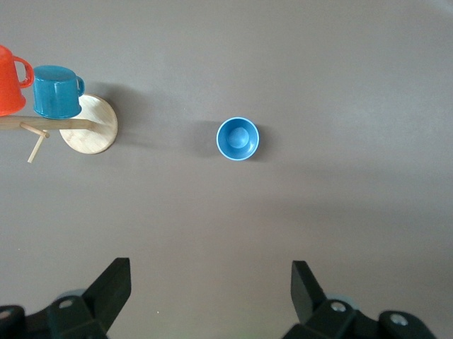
Input: How far does the hand need to go straight ahead to be even with the blue cup near (59,88)? Roughly is fine.
Output: About 30 cm, forward only.
Input: Which way and how far, horizontally and vertically, to line the fingers up with the orange mug? Roughly is fine.
Output: 27 cm left and 14 cm up, roughly.
Input: how far to strafe and how far to raise or lower to aim at the blue cup near (59,88)
Roughly is fine.
Output: Translate 27 cm left and 17 cm up.
Input: Along the approach axis, how far is the orange mug ahead of the jaws? Roughly is fine.
Output: Still 20 cm.
